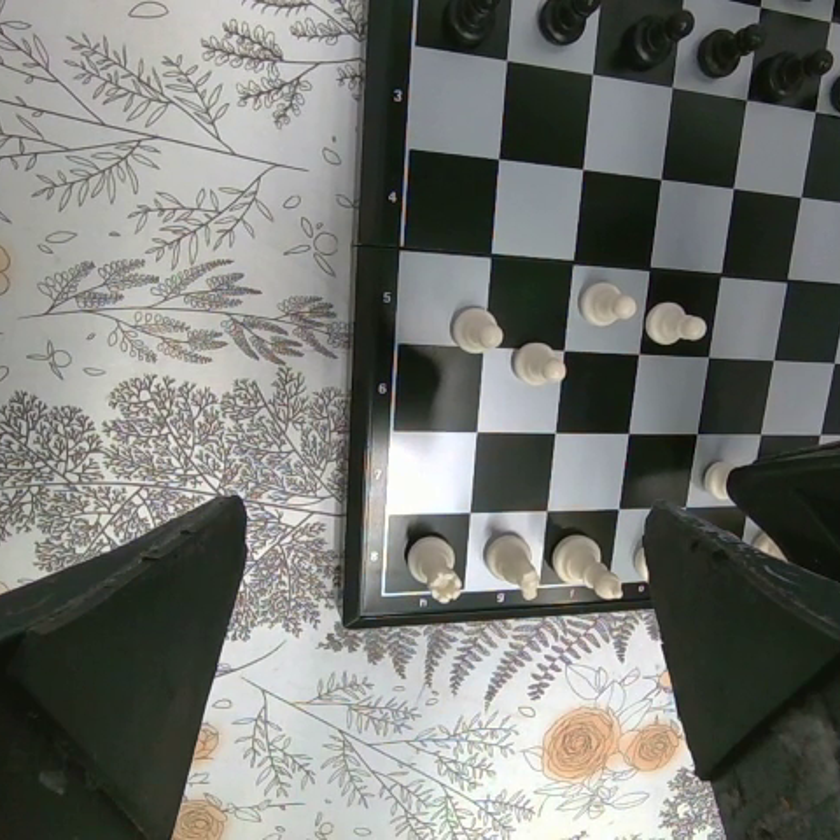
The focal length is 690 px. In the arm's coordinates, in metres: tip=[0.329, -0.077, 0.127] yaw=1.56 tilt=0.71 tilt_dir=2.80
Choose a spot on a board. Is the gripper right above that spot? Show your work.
Board: pixel (538, 209)
Going straight down, the gripper lands at: (367, 426)
Offset right in the picture ≈ 0.061 m
Offset up in the picture ≈ 0.077 m
Picture right, in the arm's axes = (cos(yaw), sin(yaw)) = (cos(1.56), sin(1.56)) = (0.011, 1.000)
Picture up, in the arm's axes = (-sin(yaw), cos(yaw)) = (-1.000, 0.011)
Move = offset right × picture right + offset up × picture up = 0.061 × (0.011, 1.000) + 0.077 × (-1.000, 0.011) = (-0.076, 0.062) m
Target = tip + move = (0.329, -0.077) + (-0.076, 0.062) = (0.253, -0.015) m
Length of the move = √((-0.076)² + 0.062²) = 0.098 m
Lined up (within 0.02 m)? 0.098 ≥ 0.02, so no
